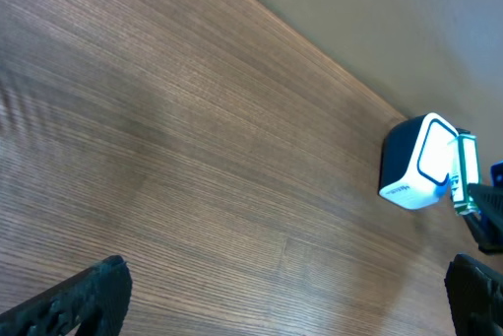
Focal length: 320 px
Input: Operator check: the small green box at (466,167) left or right of TCP?
Output: Right, judging by the image.
Input: Is the white scanner at (419,164) found on the right side of the jaws from the camera's view? True or false?
Output: True.
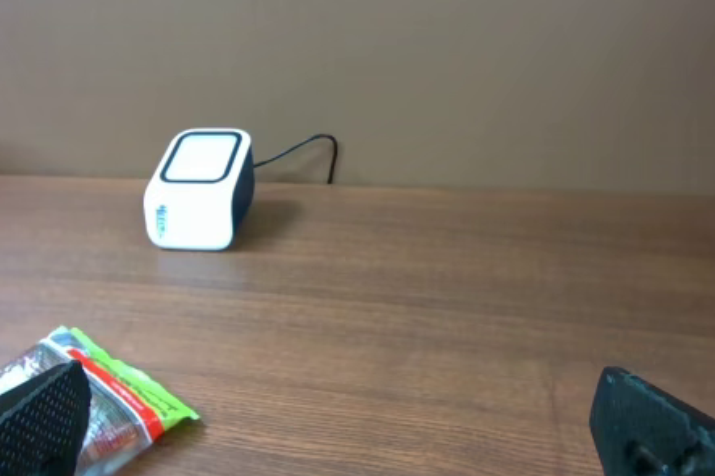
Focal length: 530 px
Input: Operator check: the scanner at (200,187) left or right of TCP?
Output: Left, judging by the image.
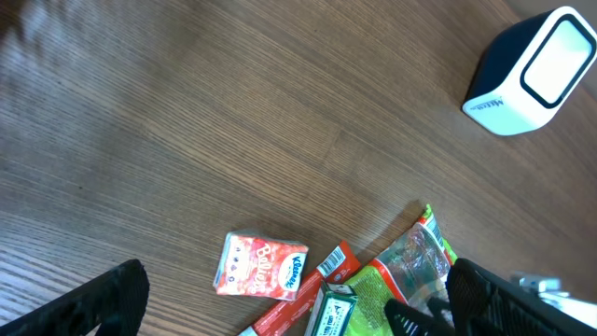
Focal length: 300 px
Input: Operator check: the white barcode scanner at (532,69) left or right of TCP?
Output: Right, judging by the image.
